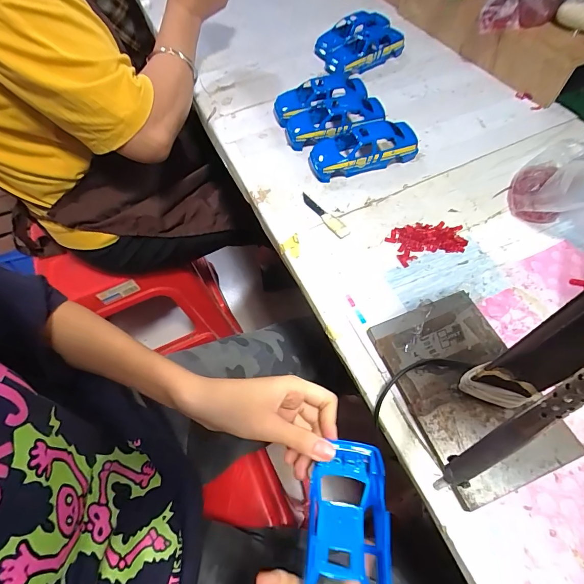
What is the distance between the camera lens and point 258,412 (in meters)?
0.253

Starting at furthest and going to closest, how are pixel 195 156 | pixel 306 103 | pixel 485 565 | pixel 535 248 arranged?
pixel 195 156
pixel 306 103
pixel 535 248
pixel 485 565

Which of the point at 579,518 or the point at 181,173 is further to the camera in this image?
the point at 181,173

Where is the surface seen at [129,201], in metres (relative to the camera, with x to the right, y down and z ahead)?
(-0.261, -0.146, 0.545)

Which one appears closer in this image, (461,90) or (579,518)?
(579,518)

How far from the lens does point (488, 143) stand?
42.5cm

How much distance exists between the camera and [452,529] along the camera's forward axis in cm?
23.6

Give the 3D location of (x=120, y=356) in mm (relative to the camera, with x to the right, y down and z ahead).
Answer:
(-152, 57, 300)

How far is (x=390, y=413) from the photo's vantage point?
0.277m

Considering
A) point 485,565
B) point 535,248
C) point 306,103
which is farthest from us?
point 306,103

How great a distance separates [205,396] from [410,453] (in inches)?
6.49

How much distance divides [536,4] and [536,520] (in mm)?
574

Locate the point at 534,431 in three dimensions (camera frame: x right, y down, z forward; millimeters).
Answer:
(102, 59, 143)

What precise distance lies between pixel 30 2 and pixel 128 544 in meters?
0.508

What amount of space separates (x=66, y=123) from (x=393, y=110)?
0.413 m

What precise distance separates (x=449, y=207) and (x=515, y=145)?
13.9 centimetres

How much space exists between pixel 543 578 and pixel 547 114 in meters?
0.504

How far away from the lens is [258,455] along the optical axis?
0.552m

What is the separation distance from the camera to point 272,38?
546 millimetres

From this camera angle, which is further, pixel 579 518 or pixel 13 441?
pixel 579 518

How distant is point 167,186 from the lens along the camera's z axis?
22.15 inches

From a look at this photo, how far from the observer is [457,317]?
0.989 ft

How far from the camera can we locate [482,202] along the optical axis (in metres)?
0.375
